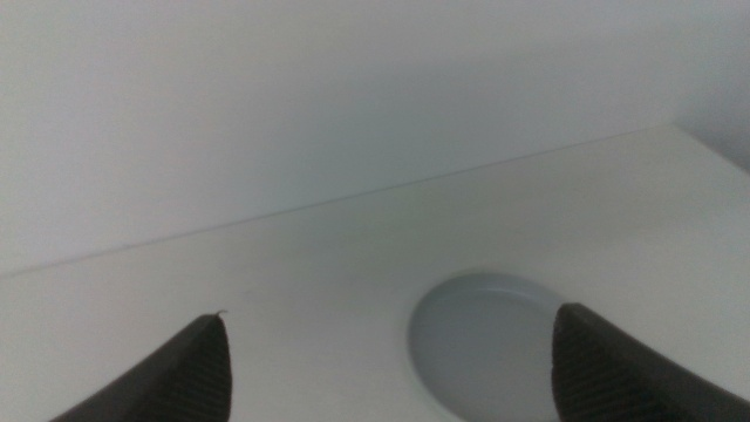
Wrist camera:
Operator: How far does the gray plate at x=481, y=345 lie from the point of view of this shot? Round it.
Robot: The depth of the gray plate at x=481, y=345 is 52 cm.
